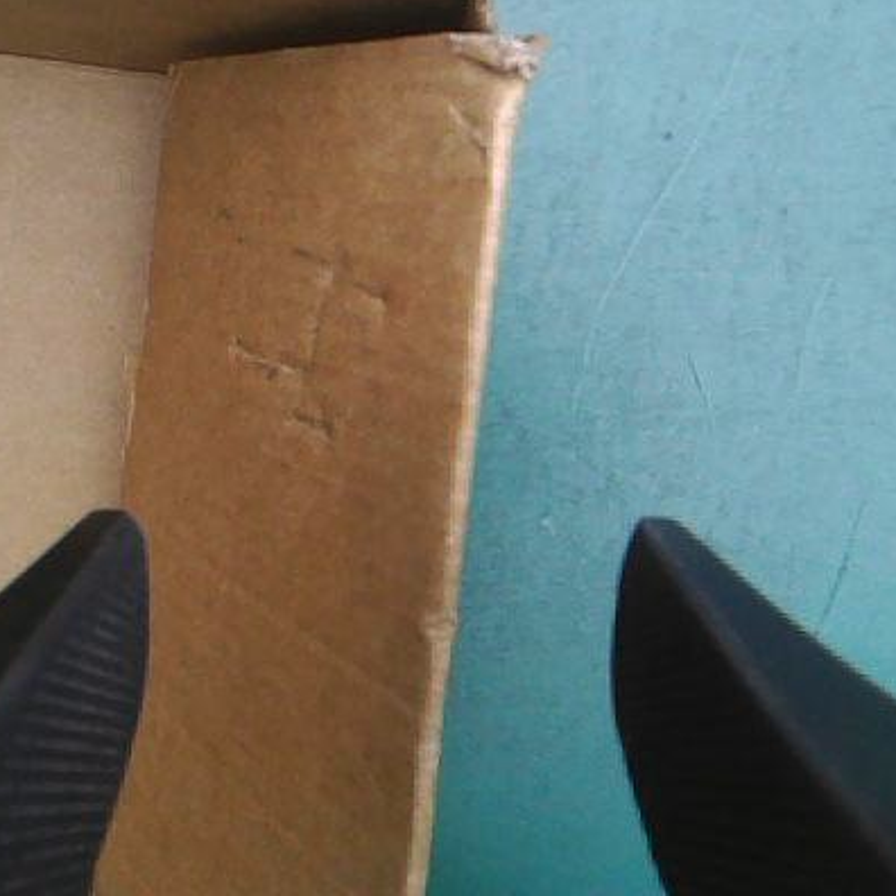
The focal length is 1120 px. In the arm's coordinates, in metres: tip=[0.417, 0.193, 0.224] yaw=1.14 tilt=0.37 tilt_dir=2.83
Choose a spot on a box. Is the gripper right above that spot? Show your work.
Box: pixel (50, 218)
Going straight down, the gripper lands at: (387, 540)
Gap right in the image ≈ -0.077 m
Gap up in the image ≈ 0.050 m
Image right, in the arm's axes = (cos(yaw), sin(yaw)) = (cos(1.14), sin(1.14)) = (0.418, 0.909)
Image up, in the arm's axes = (-sin(yaw), cos(yaw)) = (-0.909, 0.418)
Move = gap right * image right + gap up * image up = -0.077 * (0.418, 0.909) + 0.050 * (-0.909, 0.418) = (-0.078, -0.049) m
Goal = tip + move = (0.417, 0.193) + (-0.078, -0.049) = (0.339, 0.144) m
Distance to move = sqrt((-0.078)^2 + (-0.049)^2) = 0.092 m
Lined up (within 0.02 m)? 0.092 >= 0.02, so no
